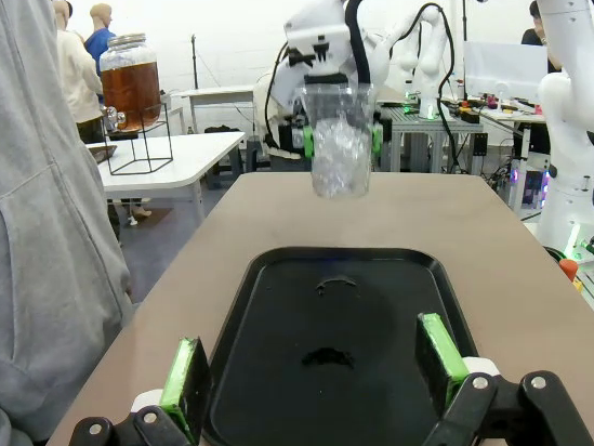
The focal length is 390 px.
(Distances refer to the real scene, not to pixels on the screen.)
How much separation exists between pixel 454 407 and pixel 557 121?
820 mm

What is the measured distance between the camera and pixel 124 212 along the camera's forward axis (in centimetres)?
287.3

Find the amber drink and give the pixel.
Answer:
[132,89]

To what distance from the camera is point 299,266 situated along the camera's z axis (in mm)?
554

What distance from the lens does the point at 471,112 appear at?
2288mm

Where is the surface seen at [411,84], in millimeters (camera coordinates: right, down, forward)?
(861, -1034, 2736)

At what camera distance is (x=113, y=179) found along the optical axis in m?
0.978

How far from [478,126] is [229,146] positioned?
167.3 cm

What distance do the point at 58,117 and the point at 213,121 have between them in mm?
3370

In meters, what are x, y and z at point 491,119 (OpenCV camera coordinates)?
(1.200, -0.633, 2.156)

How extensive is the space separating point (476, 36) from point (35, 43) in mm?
3535

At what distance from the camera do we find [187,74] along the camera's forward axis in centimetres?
375.5

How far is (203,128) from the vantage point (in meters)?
3.691

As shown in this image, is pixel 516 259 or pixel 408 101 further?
pixel 408 101

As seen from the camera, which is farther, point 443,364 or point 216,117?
point 216,117

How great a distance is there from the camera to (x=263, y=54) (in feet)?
11.680

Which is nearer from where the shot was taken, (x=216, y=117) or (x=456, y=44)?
(x=456, y=44)

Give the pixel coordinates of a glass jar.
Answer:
(126,50)

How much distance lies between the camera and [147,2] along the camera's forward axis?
11.203 feet
